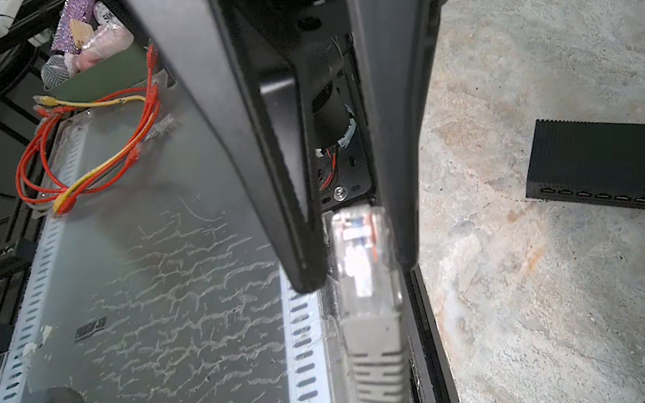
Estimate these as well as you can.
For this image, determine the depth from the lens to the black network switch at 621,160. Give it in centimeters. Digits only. 29.5
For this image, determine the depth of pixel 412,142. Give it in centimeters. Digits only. 7.6
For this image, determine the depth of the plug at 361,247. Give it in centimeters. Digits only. 8.2
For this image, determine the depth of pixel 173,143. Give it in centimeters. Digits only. 61.4
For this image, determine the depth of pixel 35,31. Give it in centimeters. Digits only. 107.5
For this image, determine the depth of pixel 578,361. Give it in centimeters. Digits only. 26.7
